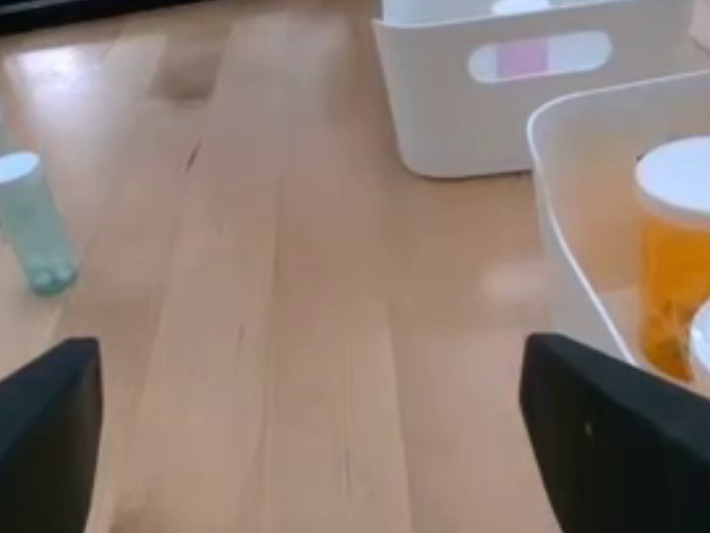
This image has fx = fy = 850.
[request] Which is nearer to the camera, would you say: the spot at pixel (632,372) or the spot at pixel (377,510)?
[reply] The spot at pixel (632,372)
[request] Estimate how far from the lens the spot at pixel (150,171) is.
[reply] 46.4 centimetres
[request] quick check: the spot at pixel (445,244) or the spot at pixel (69,56) closer to cam?
[reply] The spot at pixel (445,244)
